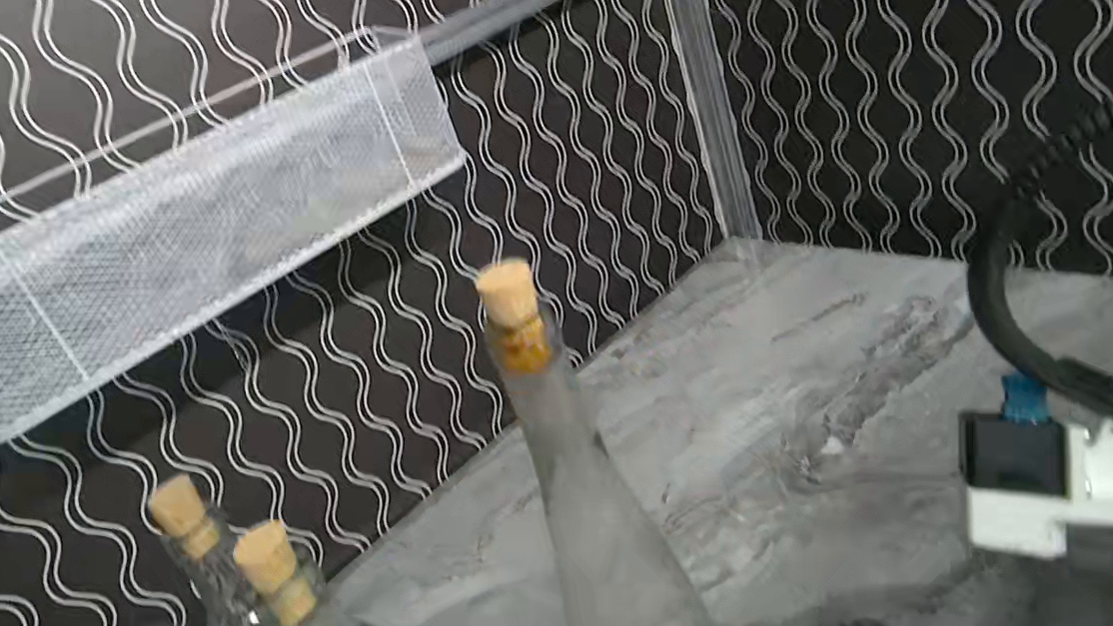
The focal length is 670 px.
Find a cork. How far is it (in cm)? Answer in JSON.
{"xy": [177, 508], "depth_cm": 33.9}
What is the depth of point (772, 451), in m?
0.597
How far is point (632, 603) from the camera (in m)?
0.294
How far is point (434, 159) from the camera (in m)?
0.566
